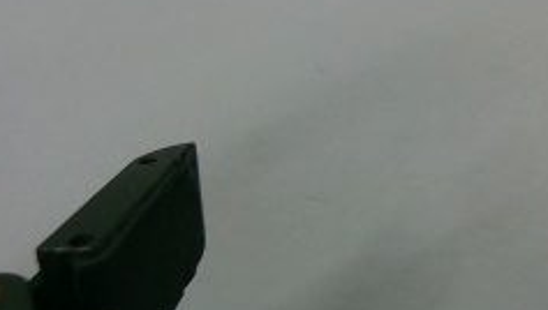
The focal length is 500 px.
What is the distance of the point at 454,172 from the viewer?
0.146 meters

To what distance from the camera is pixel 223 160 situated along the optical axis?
164 mm

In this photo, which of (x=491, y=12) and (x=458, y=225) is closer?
(x=458, y=225)

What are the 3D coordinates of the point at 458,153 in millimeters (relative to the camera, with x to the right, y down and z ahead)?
(57, 0, 148)

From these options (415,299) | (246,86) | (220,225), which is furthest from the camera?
(246,86)

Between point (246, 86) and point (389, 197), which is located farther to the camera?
point (246, 86)

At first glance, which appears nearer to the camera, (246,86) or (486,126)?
(486,126)

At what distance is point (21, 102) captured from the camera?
0.633ft

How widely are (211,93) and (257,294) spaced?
0.072m

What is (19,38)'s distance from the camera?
0.210 meters

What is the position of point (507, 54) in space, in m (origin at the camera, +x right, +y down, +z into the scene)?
(0.080, -0.035, 0.162)

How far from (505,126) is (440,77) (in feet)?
0.090

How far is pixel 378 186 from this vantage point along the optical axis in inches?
5.87

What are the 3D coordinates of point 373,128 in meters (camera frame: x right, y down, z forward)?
(0.032, -0.009, 0.159)

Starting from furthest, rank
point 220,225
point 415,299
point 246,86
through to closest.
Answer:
point 246,86
point 220,225
point 415,299

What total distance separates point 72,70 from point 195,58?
46mm

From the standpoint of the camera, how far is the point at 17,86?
7.76 inches

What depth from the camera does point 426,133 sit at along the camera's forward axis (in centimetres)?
15.4

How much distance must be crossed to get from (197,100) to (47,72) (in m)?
0.061

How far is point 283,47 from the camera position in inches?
7.19

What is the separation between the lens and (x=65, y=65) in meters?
0.198

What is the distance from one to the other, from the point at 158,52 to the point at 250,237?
3.30 inches

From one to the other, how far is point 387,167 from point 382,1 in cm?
7.1
